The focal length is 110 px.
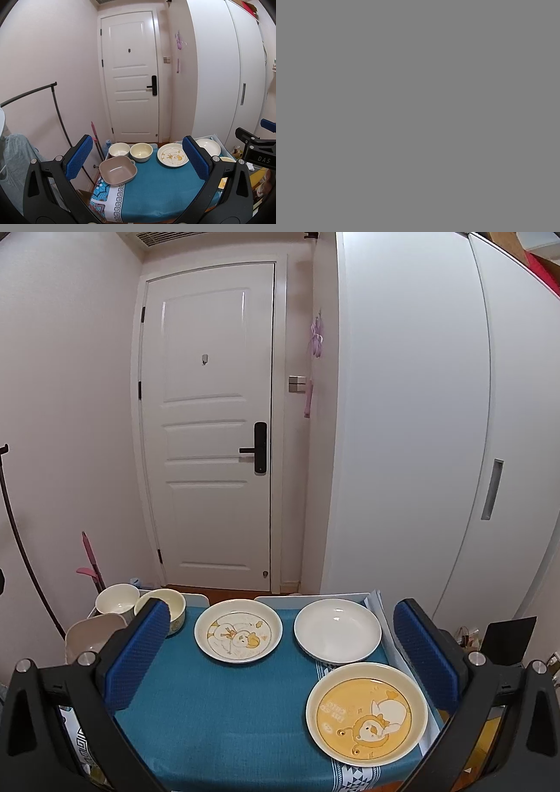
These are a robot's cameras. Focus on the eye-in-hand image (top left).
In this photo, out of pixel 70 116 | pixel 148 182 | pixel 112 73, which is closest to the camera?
pixel 148 182

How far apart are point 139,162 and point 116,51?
53.21 inches

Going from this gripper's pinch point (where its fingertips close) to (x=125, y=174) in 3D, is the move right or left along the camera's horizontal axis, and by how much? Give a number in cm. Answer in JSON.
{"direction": "left", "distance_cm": 5.5}

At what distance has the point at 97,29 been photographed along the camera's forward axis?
1141 millimetres

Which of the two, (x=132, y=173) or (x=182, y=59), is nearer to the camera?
(x=132, y=173)

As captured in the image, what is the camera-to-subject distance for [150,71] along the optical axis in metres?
1.32

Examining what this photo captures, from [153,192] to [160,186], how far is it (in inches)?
1.40

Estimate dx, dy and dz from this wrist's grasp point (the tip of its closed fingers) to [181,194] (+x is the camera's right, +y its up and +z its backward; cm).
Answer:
(16.0, -28.0, -14.5)

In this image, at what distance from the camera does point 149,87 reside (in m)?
1.39

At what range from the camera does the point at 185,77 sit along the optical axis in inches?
31.25

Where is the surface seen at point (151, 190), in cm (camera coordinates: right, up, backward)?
(5.0, -31.1, -31.4)

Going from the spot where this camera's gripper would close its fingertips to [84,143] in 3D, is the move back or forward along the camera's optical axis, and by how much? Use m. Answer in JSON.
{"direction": "back", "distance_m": 0.044}

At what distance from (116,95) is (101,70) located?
1.386ft

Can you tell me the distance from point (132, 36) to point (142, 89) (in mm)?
757

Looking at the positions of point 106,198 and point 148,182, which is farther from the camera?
point 148,182

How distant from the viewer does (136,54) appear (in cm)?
126.4

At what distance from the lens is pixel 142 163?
0.46 meters

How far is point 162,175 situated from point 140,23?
5.301ft

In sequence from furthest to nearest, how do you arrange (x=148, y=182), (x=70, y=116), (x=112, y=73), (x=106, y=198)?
(x=112, y=73) > (x=70, y=116) > (x=148, y=182) > (x=106, y=198)

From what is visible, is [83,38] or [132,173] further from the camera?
[83,38]

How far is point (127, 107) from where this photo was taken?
4.920 feet

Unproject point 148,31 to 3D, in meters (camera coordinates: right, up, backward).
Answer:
(0.136, 1.040, -1.123)

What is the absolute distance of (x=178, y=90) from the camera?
1.06 m

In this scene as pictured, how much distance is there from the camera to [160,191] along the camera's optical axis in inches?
12.02

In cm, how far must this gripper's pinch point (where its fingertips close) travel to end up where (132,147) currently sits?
40.7

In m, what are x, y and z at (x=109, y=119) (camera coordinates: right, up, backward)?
(-0.445, -0.159, -1.586)

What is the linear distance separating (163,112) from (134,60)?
0.83 m
